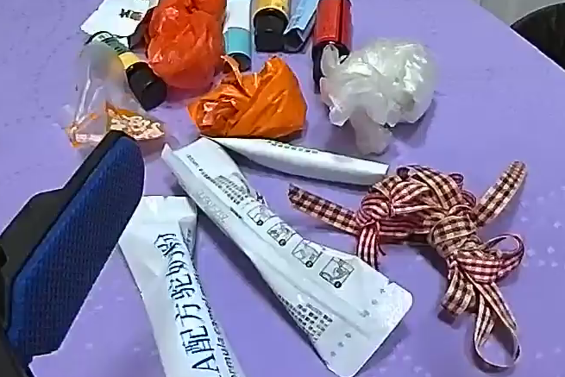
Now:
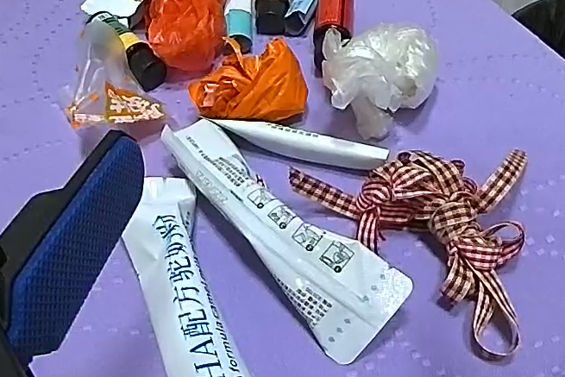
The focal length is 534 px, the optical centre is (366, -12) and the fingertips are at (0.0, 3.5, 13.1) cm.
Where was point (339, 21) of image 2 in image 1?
[337, 38]
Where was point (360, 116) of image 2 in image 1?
[359, 131]
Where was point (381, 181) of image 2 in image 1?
[380, 196]
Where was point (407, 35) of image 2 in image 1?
[404, 50]
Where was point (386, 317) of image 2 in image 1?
[386, 331]
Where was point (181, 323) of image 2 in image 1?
[183, 340]
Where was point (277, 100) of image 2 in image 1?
[276, 117]
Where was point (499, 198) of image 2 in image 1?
[499, 211]
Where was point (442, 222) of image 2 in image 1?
[442, 235]
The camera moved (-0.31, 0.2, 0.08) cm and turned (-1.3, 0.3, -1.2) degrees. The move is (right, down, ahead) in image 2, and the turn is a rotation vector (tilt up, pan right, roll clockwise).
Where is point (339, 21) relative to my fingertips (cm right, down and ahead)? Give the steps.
Same point in image 1: (337, 38)
Lens distortion: small
Without the rotation = (337, 38) rotated by (1.3, -0.3, 1.2) degrees = (333, 25)
Parallax in x = 333 - 339 = -6 px, too small to triangulate
Depth by eye: about 31.3 cm
Right of the camera = (x - centre x) * depth / focal length = (339 - 366) * 31.3 / 534 = -1.6 cm
Down from the camera = (y - centre y) * depth / focal length = (21 - (-12)) * 31.3 / 534 = 1.9 cm
Offset = (right, down, depth) - fingertips = (-1.6, 1.9, 31.3) - (0.0, 3.5, 13.1) = (-1.6, -1.6, 18.2) cm
Between the fingers? no
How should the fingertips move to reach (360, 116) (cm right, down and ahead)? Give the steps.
Same point in image 1: (359, 131)
Lens distortion: small
Without the rotation = (359, 131) rotated by (1.3, -0.3, 1.2) degrees = (353, 118)
Parallax in x = 353 - 360 = -7 px, too small to triangulate
Depth by eye: about 25.9 cm
Right of the camera = (x - centre x) * depth / focal length = (360 - 366) * 25.9 / 534 = -0.3 cm
Down from the camera = (y - centre y) * depth / focal length = (116 - (-12)) * 25.9 / 534 = 6.2 cm
Offset = (right, down, depth) - fingertips = (-0.3, 6.2, 25.9) - (0.0, 3.5, 13.1) = (-0.3, 2.7, 12.8) cm
Between the fingers? no
